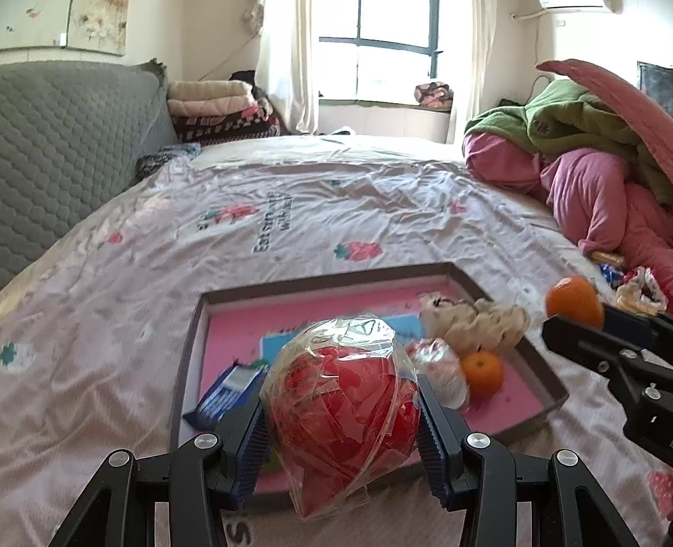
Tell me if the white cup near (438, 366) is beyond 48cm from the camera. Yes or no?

no

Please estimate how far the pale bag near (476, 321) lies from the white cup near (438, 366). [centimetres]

6.8cm

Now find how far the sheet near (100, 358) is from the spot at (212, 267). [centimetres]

20.3cm

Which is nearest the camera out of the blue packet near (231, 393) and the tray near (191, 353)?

the blue packet

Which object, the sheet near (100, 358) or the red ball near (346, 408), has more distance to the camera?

the sheet

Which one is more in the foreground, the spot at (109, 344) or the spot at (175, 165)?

the spot at (109, 344)

